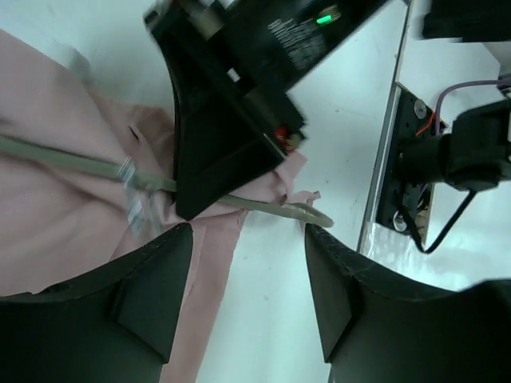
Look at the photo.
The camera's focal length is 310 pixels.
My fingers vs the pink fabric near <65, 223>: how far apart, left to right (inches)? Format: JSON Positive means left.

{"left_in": 5.1}

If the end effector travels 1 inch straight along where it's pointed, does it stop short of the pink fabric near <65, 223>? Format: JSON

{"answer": true}

